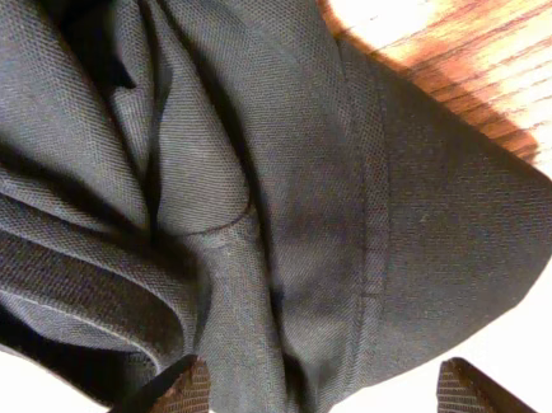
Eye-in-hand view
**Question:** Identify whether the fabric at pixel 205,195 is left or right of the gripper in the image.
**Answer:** Left.

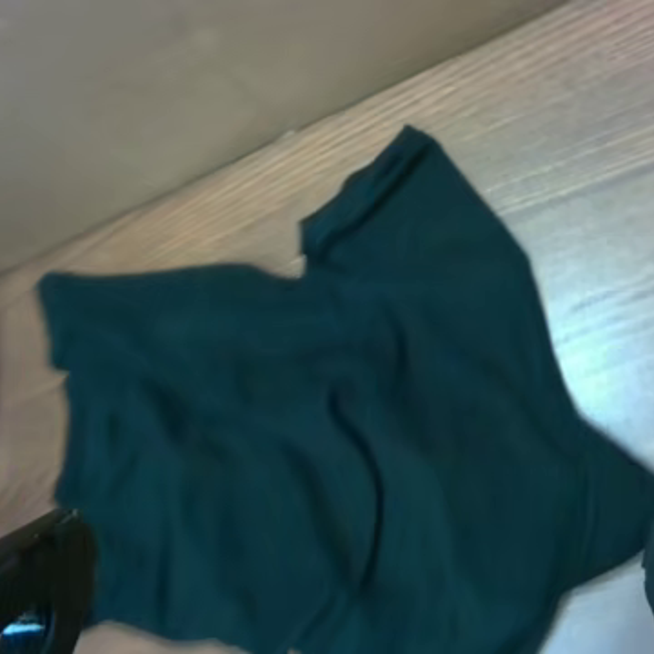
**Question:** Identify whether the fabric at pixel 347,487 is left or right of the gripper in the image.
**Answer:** Left.

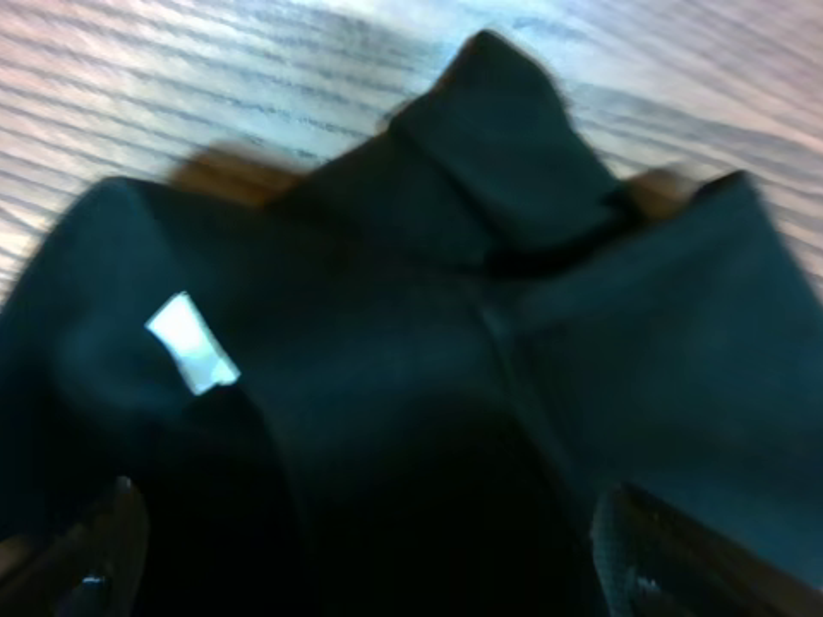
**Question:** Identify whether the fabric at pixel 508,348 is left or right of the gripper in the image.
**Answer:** Right.

